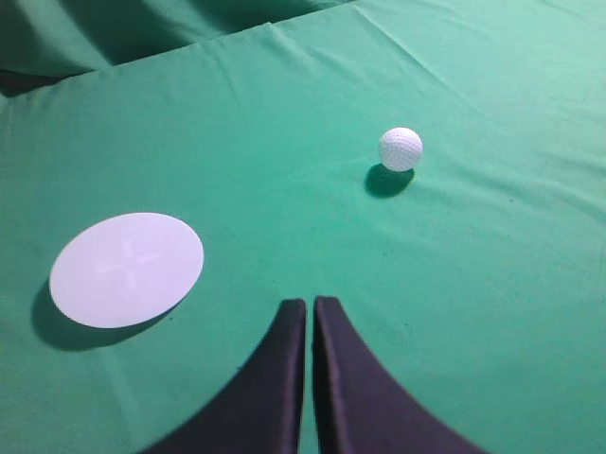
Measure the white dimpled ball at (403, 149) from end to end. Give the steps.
True size: about 3.8 cm
Edges: (379, 149), (422, 149)
Size in the image = 422 - 379 = 43 px
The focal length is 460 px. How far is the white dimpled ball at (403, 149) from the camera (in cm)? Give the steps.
Depth = focal length * true size / size in the image = 460 * 3.8 / 43 = 40.7 cm
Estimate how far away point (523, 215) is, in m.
0.377
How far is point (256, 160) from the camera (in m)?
0.471
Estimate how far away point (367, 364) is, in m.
0.086
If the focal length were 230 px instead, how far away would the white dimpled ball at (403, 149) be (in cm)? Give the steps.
Depth = focal length * true size / size in the image = 230 * 3.8 / 43 = 20.3 cm
